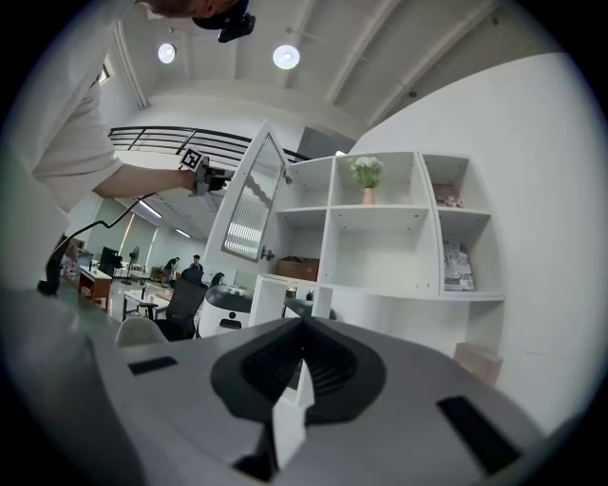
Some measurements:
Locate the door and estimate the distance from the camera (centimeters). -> column 252, row 214, 52 cm
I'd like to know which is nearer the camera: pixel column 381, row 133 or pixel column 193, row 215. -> pixel column 381, row 133
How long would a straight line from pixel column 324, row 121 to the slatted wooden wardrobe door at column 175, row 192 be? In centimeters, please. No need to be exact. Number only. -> slatted wooden wardrobe door not found
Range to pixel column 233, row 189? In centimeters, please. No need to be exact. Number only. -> 41
